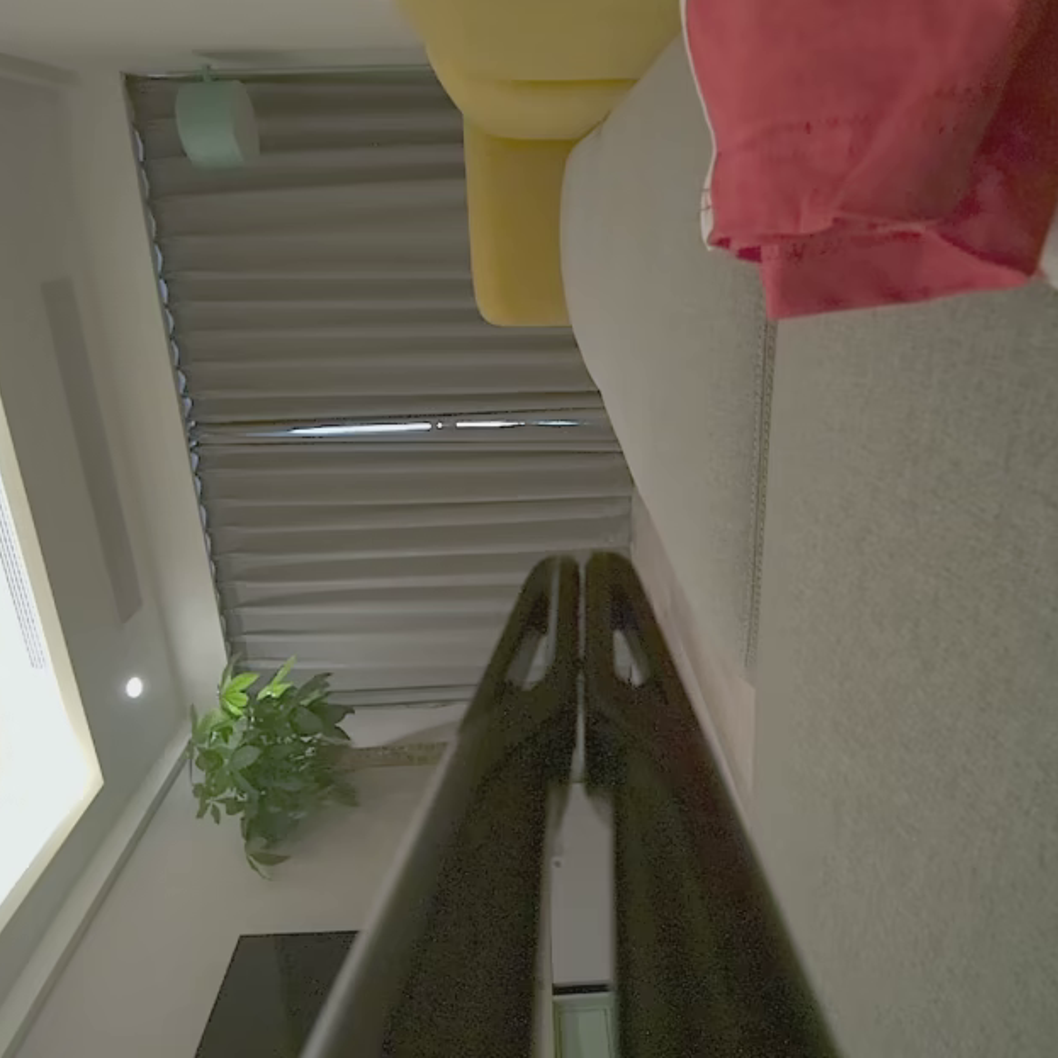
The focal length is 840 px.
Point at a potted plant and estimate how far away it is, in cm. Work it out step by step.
Pixel: (267, 741)
Endpoints: (199, 814), (331, 702)
Size in the image = sqrt((331 - 199)^2 + (814 - 702)^2) = 173 px
Physical size: about 66.7 cm
Distance from the camera = focal length * physical size / size in the image = 840 * 66.7 / 173 = 323.9 cm
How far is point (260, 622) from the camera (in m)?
4.058
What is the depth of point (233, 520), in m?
3.879
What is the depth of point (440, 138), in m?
3.353
